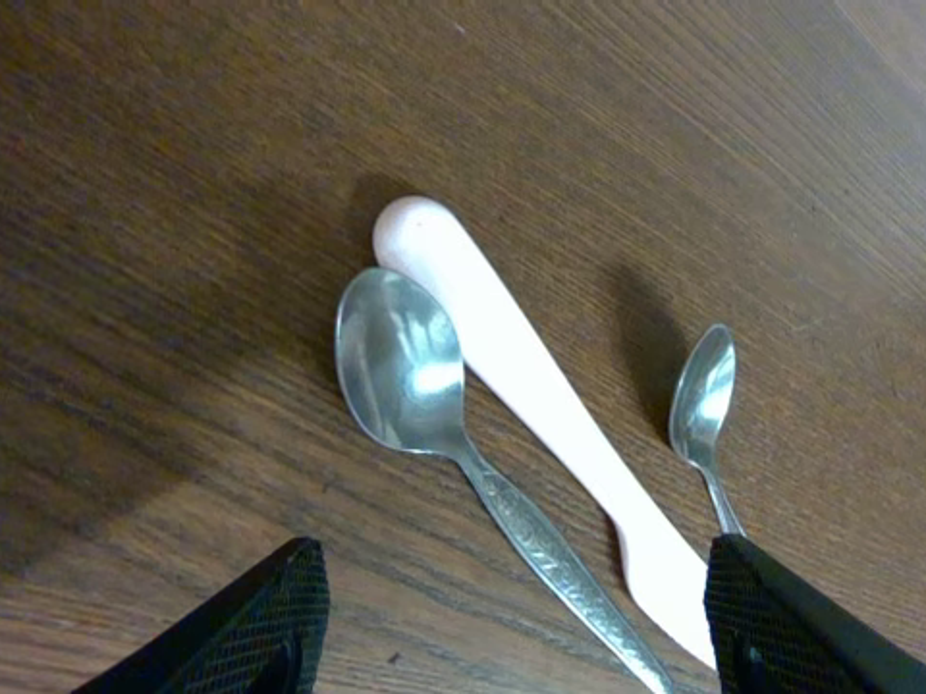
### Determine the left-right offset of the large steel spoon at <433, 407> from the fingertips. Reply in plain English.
Laterally, the large steel spoon at <433, 407> lies away from the gripper tips by 0.7 inches to the left.

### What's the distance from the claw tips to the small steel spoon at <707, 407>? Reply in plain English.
Right now, the small steel spoon at <707, 407> is 3.6 inches from the gripper tips.

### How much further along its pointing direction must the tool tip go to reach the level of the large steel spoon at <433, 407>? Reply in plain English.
To be level with the large steel spoon at <433, 407>, the gripper must still advance 1.5 inches.

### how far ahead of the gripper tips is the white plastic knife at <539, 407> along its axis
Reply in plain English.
The remaining forward travel before the fingers are even with the white plastic knife at <539, 407> is 2.2 inches.

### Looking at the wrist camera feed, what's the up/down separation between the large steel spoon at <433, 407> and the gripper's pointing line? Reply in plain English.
In the gripper's frame, the large steel spoon at <433, 407>'s up/down displacement from the approach line is 0.2 inches up.

